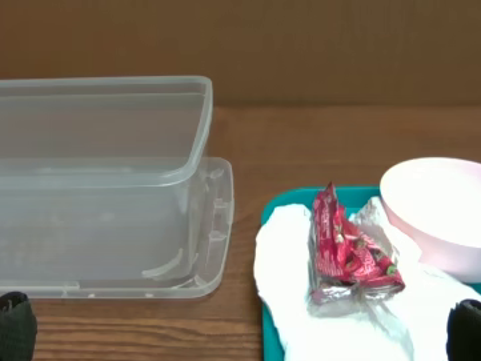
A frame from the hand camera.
Which way, left or right, should you tell someone standing in front of the camera and facing it to turn so the white napkin at pixel 368,355 is straight ahead?

left

Turned upside down by a half turn, would the image show the red snack wrapper at pixel 353,269 in its left half?

yes

Sorting the image centre and the red snack wrapper at pixel 353,269 by x ascending, which comes first, the centre or the object?

the centre

